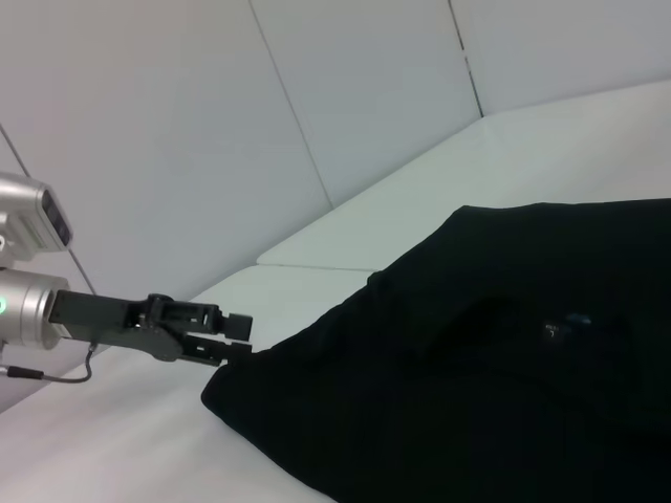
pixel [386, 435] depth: 0.41 m
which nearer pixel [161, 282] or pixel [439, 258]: pixel [439, 258]
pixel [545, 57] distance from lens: 1.07 m
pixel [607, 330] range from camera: 0.43 m
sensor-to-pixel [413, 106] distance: 1.12 m
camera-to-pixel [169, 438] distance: 0.53 m
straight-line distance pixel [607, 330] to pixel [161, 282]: 0.60 m
